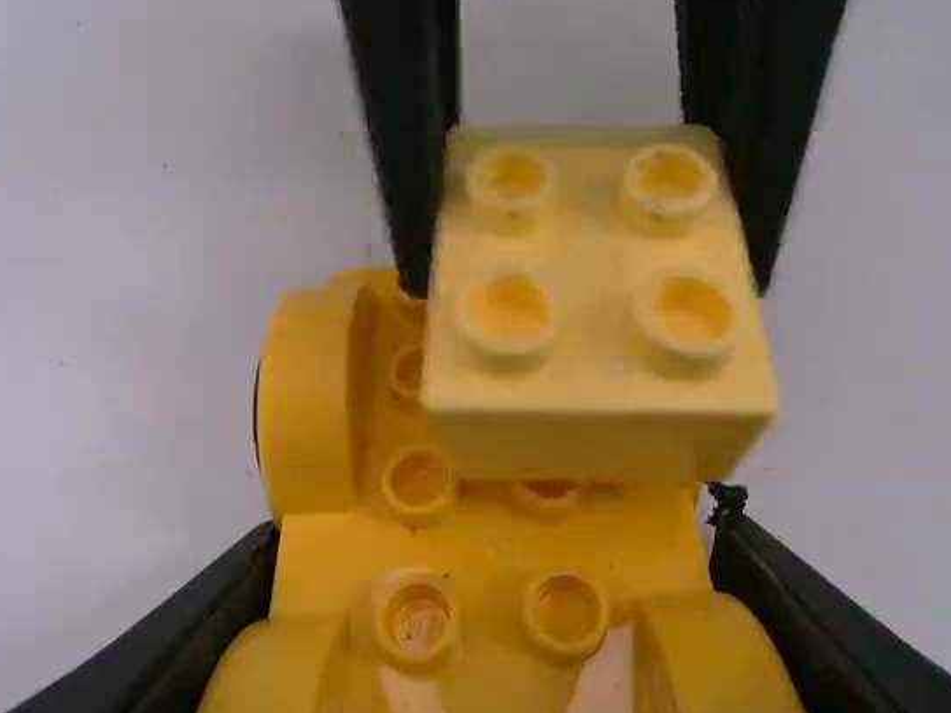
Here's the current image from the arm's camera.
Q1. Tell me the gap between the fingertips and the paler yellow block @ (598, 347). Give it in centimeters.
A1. 4.4

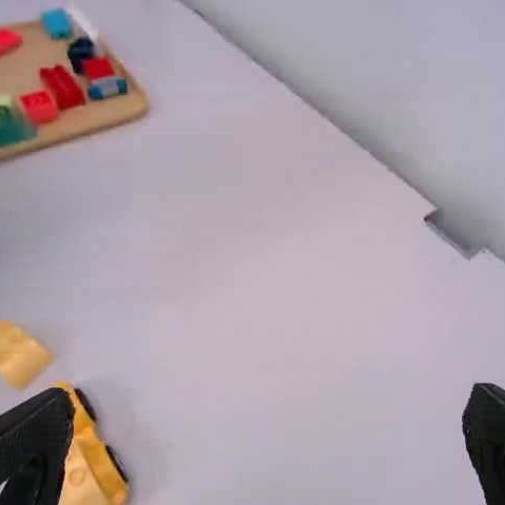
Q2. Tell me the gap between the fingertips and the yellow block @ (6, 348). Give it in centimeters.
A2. 29.0

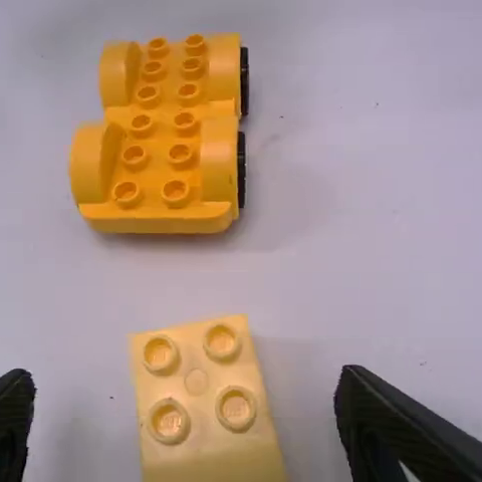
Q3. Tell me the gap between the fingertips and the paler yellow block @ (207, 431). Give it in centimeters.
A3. 1.0

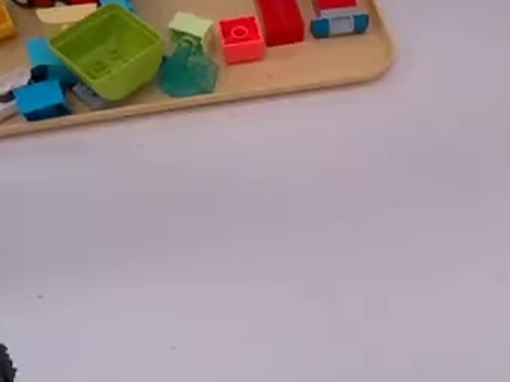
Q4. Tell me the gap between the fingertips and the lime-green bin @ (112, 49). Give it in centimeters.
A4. 41.2

